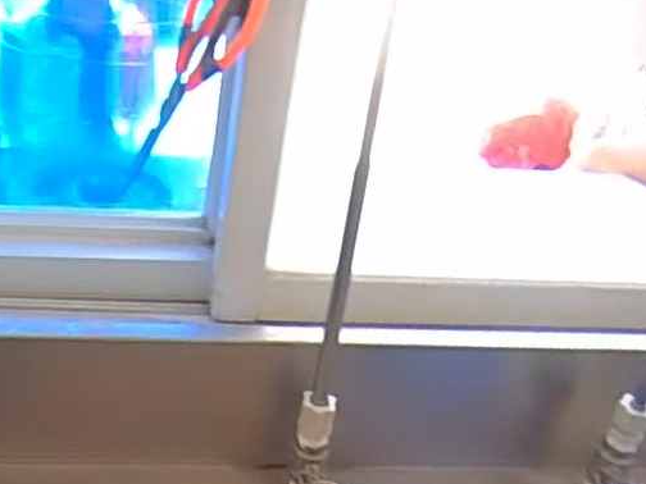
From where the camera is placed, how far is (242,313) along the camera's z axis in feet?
2.445

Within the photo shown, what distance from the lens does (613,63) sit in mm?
1596

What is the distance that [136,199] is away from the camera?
935 millimetres

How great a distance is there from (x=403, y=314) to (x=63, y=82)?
0.433m

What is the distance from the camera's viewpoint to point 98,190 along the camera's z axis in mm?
917

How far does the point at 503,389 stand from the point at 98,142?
0.520 m

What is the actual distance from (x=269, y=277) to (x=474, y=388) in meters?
0.315

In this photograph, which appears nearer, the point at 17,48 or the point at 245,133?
the point at 245,133

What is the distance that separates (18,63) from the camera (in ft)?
2.759

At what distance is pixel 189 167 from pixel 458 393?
389mm

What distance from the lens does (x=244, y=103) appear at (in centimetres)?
64.8

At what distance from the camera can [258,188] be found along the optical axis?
0.678 meters

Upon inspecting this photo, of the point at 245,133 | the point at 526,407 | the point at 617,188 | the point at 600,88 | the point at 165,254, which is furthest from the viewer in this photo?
the point at 600,88

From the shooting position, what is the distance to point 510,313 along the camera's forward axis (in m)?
0.775

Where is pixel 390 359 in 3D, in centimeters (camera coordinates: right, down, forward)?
(7.0, 12.6, 91.8)

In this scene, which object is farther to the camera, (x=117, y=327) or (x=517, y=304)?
(x=517, y=304)

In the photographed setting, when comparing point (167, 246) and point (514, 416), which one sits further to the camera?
point (514, 416)

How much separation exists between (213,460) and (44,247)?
258mm

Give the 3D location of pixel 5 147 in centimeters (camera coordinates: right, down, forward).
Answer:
(-34.6, -10.4, 87.3)

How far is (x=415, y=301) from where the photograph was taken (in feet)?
2.564

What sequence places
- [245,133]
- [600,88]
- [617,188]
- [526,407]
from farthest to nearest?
[600,88] > [617,188] > [526,407] > [245,133]

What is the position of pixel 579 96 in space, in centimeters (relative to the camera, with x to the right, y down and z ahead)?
(47.5, -27.4, 165.9)

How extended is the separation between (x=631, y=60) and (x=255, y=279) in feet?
3.552
